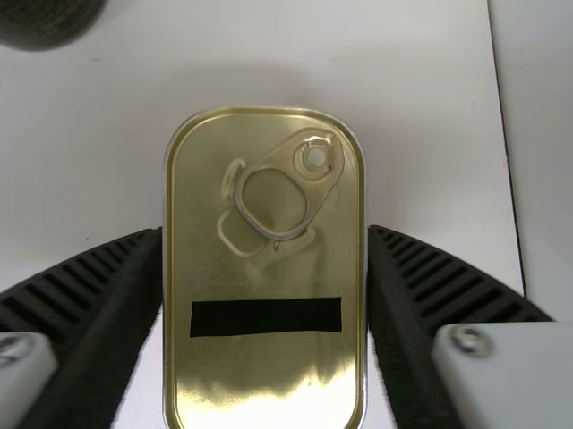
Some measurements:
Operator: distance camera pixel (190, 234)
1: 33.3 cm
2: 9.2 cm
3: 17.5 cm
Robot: 2
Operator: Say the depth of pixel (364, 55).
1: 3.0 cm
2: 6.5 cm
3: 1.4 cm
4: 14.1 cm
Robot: 4
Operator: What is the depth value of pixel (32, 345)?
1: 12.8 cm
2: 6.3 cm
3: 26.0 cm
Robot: 2
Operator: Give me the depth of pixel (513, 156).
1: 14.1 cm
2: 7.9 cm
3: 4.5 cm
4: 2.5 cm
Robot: 1
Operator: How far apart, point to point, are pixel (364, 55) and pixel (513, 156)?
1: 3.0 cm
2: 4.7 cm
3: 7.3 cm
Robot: 3
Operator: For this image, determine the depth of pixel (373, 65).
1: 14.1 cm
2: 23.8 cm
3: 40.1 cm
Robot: 1
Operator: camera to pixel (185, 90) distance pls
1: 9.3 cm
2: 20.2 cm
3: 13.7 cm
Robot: 3
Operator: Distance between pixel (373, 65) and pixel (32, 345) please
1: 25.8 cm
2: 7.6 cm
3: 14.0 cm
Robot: 3
